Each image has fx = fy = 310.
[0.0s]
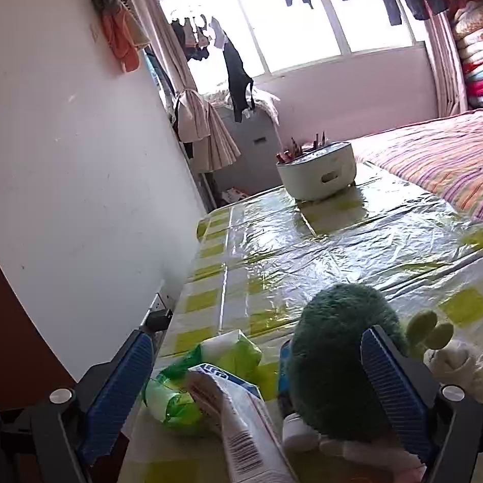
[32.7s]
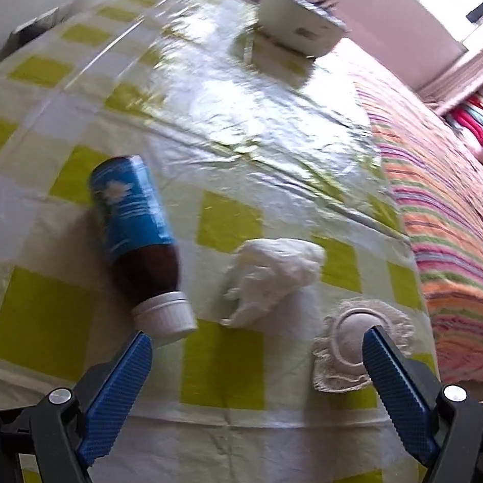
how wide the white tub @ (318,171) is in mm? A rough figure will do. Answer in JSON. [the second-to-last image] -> {"estimate_mm": 122}
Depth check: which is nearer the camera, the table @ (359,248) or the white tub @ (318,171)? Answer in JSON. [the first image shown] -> {"estimate": "table"}
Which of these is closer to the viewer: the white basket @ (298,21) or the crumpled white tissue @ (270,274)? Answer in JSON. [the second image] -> {"estimate": "crumpled white tissue"}
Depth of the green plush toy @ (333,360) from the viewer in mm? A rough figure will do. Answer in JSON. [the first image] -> {"estimate_mm": 168}
